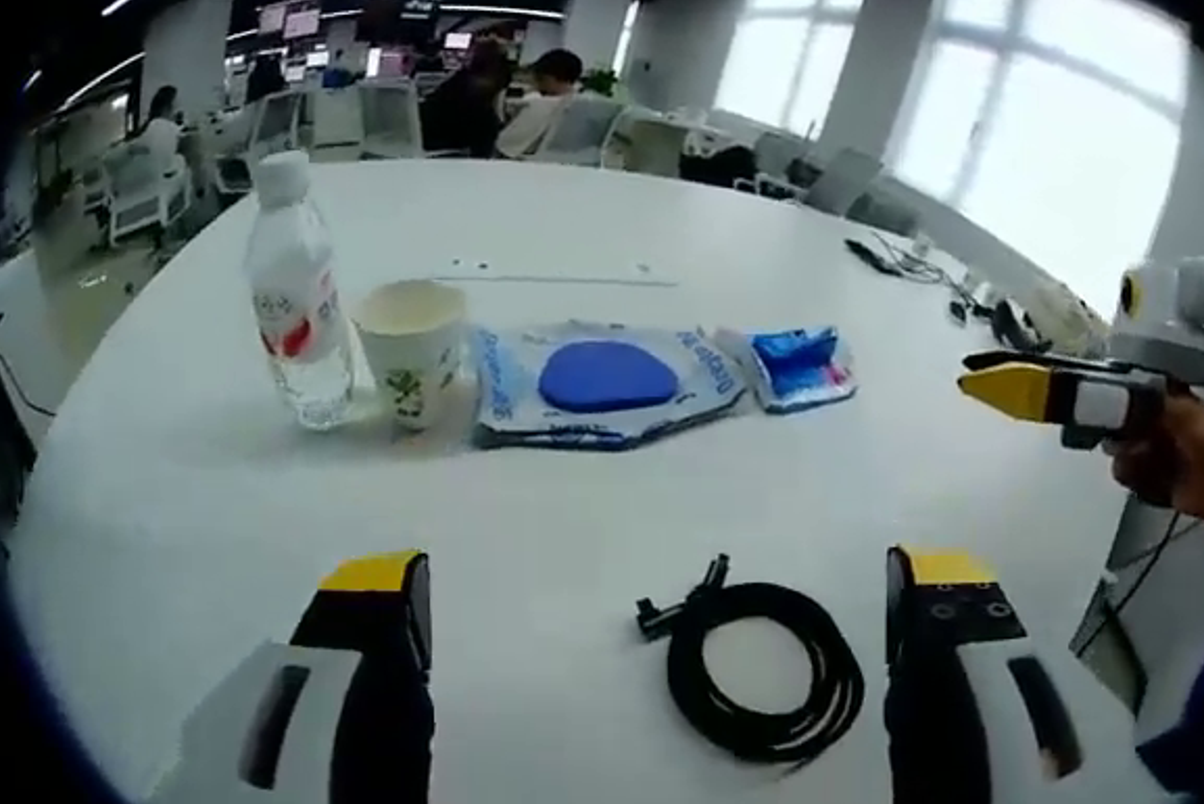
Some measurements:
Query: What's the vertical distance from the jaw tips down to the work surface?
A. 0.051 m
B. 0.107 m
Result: B. 0.107 m
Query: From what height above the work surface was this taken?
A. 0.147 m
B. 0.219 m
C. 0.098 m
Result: B. 0.219 m
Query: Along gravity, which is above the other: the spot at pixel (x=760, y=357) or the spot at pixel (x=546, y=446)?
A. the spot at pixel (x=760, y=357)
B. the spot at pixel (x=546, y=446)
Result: A. the spot at pixel (x=760, y=357)
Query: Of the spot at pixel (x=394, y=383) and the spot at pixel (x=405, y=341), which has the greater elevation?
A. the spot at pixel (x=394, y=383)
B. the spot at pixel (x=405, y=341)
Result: B. the spot at pixel (x=405, y=341)
